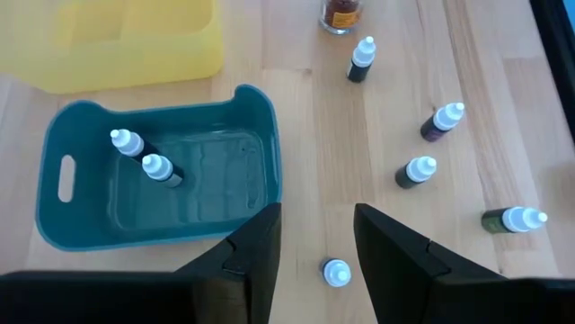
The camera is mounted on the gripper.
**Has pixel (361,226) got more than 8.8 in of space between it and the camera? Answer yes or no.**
no

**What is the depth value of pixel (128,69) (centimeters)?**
24 cm

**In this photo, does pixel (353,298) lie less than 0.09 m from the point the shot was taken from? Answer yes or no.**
no

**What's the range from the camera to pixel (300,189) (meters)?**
0.25 m

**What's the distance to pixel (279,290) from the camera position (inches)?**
9 in

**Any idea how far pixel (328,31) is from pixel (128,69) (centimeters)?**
19 cm

